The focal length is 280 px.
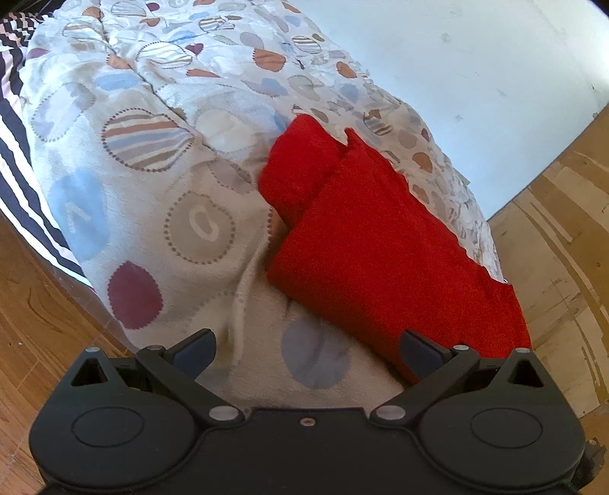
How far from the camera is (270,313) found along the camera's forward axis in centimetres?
18.0

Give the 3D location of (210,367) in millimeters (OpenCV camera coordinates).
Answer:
(-56, 59, 149)

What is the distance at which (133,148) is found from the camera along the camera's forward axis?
17.1 cm

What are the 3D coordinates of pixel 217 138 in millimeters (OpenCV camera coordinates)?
(-85, -118, 239)

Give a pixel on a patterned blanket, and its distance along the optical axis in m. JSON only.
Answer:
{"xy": [152, 159], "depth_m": 0.176}

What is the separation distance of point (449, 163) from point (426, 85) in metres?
0.79

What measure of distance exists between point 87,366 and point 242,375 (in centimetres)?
9.2

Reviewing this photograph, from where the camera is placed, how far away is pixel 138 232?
15.5cm

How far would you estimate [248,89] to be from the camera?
31.5cm

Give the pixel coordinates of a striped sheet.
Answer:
(19,159)

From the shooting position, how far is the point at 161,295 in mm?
155

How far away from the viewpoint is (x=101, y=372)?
2.81 inches

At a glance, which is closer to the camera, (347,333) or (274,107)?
(347,333)

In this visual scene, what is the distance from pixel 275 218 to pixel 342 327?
9.2 centimetres

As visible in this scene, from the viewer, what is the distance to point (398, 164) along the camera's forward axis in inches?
21.03

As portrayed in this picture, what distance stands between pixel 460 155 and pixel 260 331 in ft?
5.49

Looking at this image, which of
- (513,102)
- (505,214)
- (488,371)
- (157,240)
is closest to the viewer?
(488,371)

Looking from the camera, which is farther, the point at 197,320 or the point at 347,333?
the point at 347,333

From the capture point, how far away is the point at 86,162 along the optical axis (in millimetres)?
150

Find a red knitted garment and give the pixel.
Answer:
(373,243)
